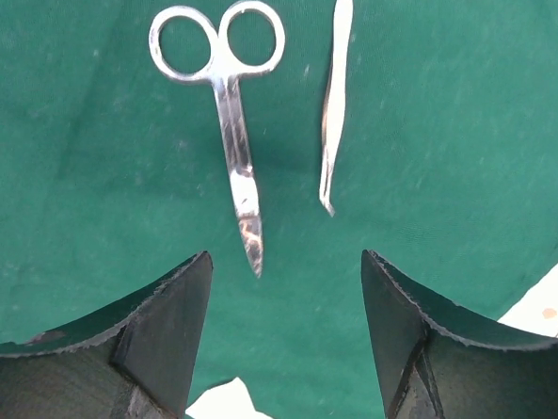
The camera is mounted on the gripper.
1. Would moving the gripper 5 centimetres in its pointing direction leave it still before the scissors @ x=222, y=71? True or false?
True.
2. sideways offset the scissors @ x=222, y=71 vs gripper
Tell me briefly.
2.7 centimetres left, roughly.
